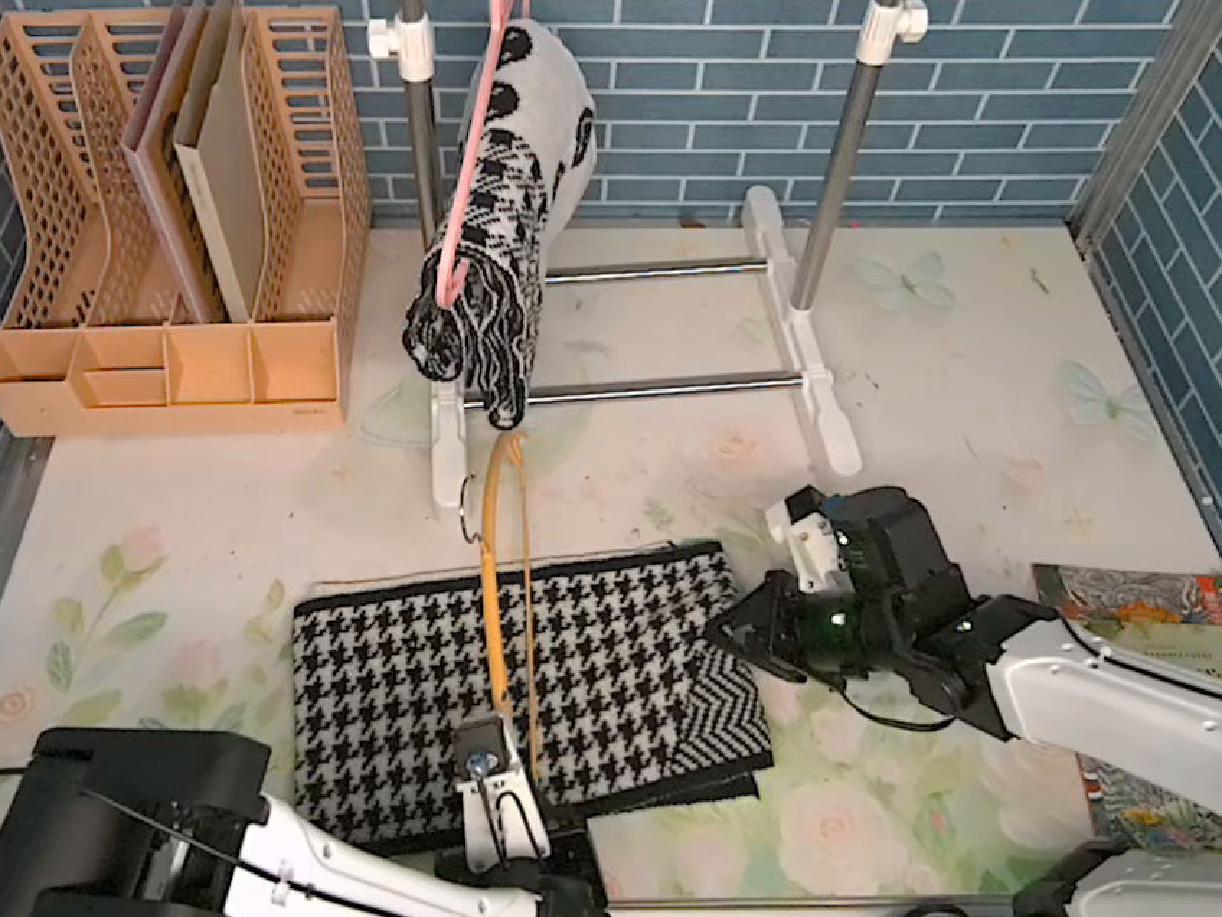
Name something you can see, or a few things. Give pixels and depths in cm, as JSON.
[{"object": "purple folder", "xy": [175, 36], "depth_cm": 95.9}, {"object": "white and steel clothes rack", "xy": [407, 49], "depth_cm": 79.8}, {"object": "beige folder", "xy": [222, 173], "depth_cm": 89.2}]
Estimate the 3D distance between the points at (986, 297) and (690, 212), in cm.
34.5
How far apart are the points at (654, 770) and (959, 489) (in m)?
0.42
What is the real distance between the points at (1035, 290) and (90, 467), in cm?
101.8
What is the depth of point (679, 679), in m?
0.85
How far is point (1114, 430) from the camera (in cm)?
106.6
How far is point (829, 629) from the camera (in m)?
0.76
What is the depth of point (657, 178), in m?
1.23
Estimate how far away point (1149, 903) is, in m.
0.59
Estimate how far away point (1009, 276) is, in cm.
120.6
